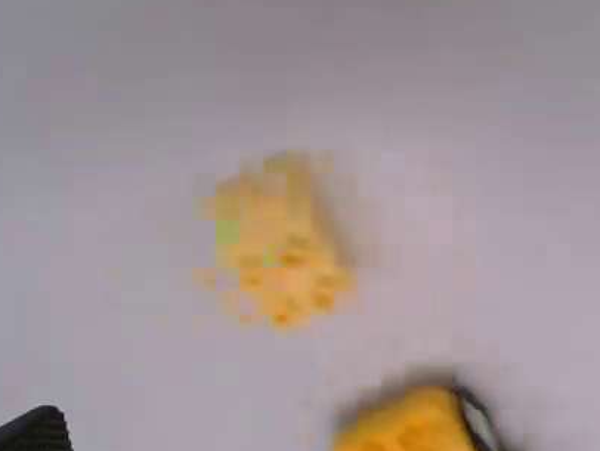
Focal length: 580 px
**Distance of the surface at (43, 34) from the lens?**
18 centimeters

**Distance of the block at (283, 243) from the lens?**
18 centimeters

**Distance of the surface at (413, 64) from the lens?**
17 centimeters

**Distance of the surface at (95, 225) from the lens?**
21 centimeters

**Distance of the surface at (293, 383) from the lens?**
23 centimeters

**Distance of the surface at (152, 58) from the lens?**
18 centimeters

